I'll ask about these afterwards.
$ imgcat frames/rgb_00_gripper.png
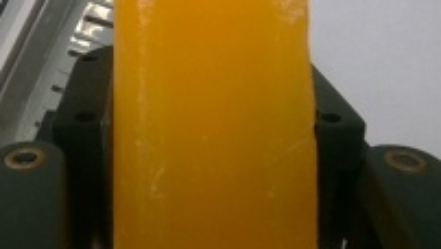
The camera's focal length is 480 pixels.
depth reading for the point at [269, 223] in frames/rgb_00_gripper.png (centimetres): 7
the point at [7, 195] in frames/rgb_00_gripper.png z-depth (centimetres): 7
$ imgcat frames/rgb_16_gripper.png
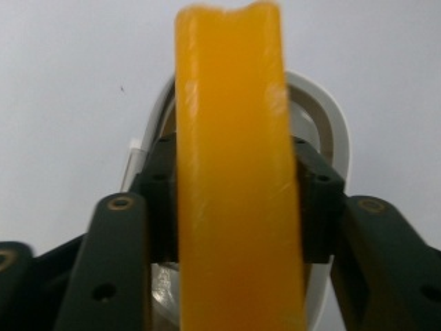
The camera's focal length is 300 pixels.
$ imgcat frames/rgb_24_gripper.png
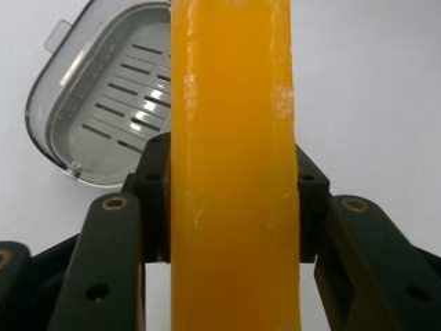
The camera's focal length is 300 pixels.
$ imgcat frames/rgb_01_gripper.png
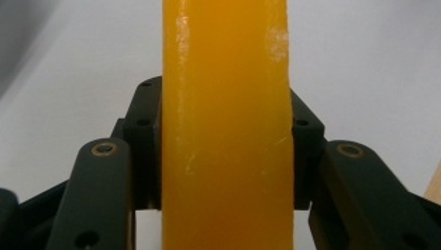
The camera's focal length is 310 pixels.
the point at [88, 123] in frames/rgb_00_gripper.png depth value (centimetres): 8
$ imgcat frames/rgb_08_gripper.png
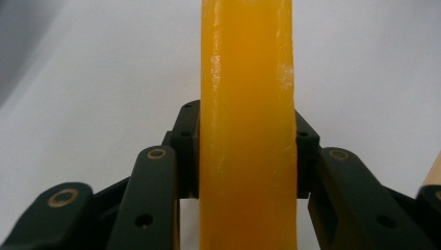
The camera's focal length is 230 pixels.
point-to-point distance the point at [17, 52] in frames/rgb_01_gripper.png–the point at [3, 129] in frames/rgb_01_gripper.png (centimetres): 5
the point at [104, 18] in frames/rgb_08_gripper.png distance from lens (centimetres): 14
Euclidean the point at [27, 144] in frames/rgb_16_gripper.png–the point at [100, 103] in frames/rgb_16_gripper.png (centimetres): 5
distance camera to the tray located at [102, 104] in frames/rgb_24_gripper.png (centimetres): 19
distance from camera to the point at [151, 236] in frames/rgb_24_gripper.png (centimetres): 8
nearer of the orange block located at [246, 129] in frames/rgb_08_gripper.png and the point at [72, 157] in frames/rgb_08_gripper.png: orange block located at [246, 129] in frames/rgb_08_gripper.png
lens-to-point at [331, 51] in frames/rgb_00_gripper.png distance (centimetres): 22
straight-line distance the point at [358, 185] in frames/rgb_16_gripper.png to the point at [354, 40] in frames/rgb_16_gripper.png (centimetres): 9
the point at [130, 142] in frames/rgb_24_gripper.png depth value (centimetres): 18
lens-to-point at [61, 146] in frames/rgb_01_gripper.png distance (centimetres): 16
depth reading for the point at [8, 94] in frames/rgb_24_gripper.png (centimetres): 22
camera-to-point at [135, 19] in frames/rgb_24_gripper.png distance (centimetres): 20
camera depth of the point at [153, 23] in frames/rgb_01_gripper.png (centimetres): 18
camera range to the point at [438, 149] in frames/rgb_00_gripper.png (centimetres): 22
